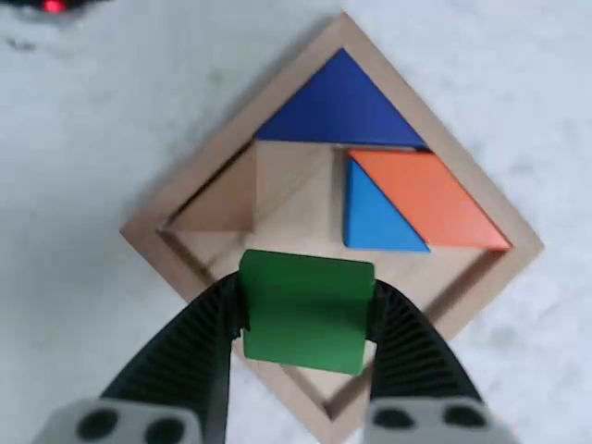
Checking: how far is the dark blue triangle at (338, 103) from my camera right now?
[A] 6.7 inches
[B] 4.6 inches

[A] 6.7 inches

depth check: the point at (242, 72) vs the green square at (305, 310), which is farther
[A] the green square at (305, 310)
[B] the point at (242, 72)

[B] the point at (242, 72)

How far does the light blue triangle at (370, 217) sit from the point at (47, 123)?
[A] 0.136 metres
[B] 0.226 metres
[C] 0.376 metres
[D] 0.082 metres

[A] 0.136 metres

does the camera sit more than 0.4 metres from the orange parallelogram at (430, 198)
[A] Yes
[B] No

[B] No

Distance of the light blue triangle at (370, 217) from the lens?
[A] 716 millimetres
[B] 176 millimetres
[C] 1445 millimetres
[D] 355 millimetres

[B] 176 millimetres

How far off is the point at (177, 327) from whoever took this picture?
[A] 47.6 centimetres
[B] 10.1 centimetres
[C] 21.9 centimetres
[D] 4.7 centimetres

[B] 10.1 centimetres

